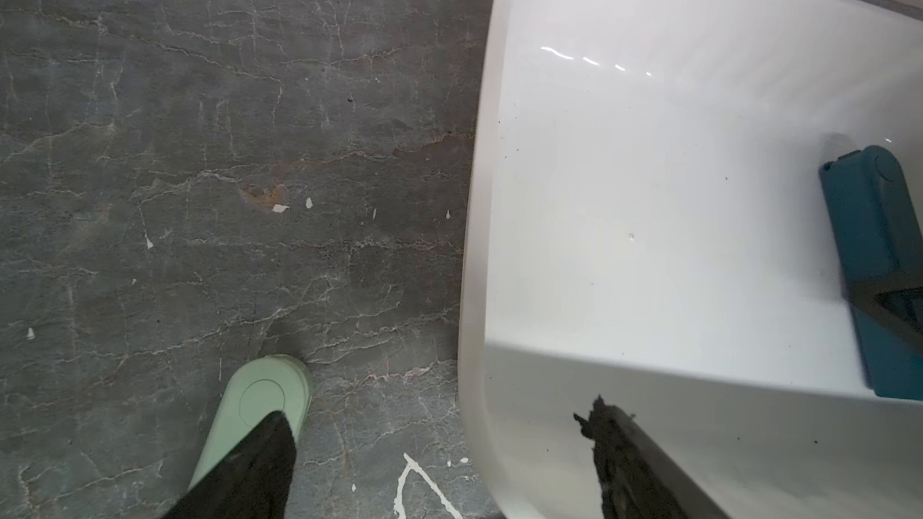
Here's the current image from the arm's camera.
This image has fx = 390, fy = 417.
How far are the tips of the gripper jaws from the mint pliers at (263, 399)?
The distance separating the mint pliers at (263, 399) from the fingertips is 3.5 inches.
Along the line the hand is pointing, how far ahead of the fingertips does the dark teal pruning pliers at (877, 249) lie?
The along-axis distance from the fingertips to the dark teal pruning pliers at (877, 249) works out to 5.2 inches.
Tell me whether the dark teal pruning pliers at (877, 249) is left or right of the end effector.
The side of the gripper that the dark teal pruning pliers at (877, 249) is on is the right.
